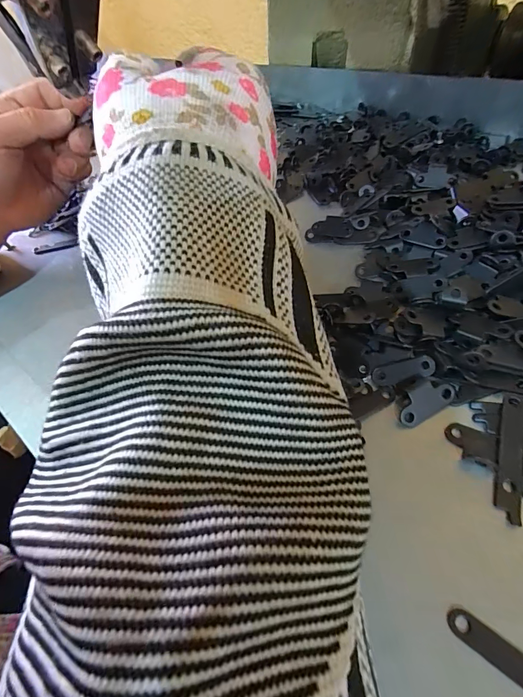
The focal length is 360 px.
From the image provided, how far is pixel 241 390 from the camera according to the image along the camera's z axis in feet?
0.307

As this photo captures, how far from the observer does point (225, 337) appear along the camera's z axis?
0.286 feet

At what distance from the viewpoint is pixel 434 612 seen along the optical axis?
12.6 cm

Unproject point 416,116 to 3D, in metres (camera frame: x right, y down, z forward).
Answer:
(0.141, -0.211, 0.313)

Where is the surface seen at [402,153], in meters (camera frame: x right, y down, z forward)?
(0.114, -0.158, 0.280)

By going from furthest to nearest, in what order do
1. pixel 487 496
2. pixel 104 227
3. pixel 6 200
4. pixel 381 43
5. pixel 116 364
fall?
pixel 381 43, pixel 6 200, pixel 487 496, pixel 104 227, pixel 116 364

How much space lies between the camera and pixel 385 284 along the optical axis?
0.677ft

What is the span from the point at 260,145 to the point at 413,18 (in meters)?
0.259

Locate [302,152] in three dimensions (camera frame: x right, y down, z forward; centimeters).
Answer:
(3.8, -17.9, 31.8)

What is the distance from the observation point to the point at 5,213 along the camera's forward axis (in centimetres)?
27.2

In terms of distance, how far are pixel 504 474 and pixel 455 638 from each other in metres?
0.061

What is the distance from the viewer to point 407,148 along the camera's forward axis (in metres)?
0.282

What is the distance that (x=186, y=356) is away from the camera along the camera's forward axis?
0.307 ft

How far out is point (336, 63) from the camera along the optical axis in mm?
337

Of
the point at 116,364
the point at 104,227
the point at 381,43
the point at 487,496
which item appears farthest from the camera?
the point at 381,43

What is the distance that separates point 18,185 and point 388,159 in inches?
11.23

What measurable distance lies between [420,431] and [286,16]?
1.332 ft

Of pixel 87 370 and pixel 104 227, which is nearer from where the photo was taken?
pixel 87 370

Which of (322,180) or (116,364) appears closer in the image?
(116,364)

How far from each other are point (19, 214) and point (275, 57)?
0.985 feet

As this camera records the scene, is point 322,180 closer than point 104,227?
No

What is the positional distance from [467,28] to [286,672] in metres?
0.589

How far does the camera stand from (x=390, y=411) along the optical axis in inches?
6.67
